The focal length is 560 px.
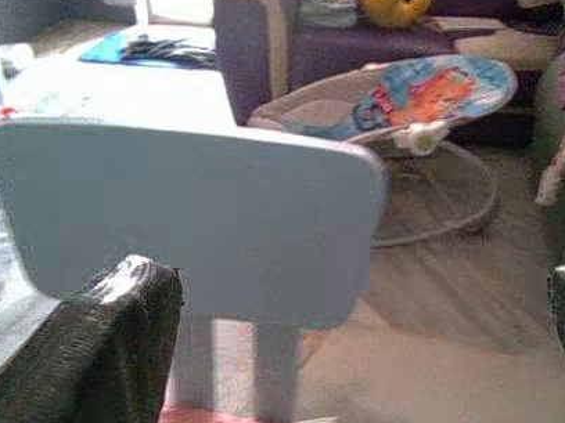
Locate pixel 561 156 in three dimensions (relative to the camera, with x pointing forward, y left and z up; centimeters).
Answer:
(112.4, -57.6, 11.3)

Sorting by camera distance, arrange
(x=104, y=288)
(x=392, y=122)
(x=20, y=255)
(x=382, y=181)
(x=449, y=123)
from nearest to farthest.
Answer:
(x=104, y=288) < (x=382, y=181) < (x=20, y=255) < (x=449, y=123) < (x=392, y=122)

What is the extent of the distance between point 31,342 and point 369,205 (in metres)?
0.424

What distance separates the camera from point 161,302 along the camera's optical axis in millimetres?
92

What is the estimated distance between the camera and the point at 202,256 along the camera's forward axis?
528 millimetres

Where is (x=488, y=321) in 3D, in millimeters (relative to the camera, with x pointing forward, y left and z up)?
(1170, -444, -237)

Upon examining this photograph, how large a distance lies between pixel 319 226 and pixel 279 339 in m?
0.133

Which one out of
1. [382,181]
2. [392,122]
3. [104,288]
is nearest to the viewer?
[104,288]

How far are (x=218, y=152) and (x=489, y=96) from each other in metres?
1.037

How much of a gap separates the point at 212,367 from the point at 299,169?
0.796 feet

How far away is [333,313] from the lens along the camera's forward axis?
524 millimetres

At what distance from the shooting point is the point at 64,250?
0.552 metres

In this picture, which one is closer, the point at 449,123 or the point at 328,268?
the point at 328,268

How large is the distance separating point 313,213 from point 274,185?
0.041m

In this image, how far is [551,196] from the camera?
1157 mm

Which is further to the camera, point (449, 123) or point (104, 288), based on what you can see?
point (449, 123)

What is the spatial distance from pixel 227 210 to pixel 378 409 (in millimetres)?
650

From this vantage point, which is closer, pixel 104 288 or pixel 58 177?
pixel 104 288

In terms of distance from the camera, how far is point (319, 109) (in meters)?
1.556

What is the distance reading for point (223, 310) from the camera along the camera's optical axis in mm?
547

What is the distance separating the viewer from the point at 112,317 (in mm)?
75

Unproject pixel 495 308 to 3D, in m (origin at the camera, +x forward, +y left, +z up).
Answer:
(1.201, -0.470, -0.215)

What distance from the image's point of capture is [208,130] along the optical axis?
0.498 m
